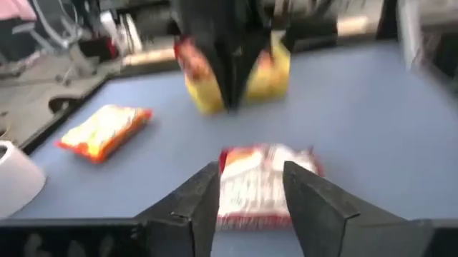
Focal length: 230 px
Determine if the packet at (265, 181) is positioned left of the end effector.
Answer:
no
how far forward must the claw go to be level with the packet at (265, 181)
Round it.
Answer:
Estimated 11 centimetres.
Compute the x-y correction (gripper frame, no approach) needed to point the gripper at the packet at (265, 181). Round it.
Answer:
Move the gripper 2 centimetres right and 7 centimetres down.
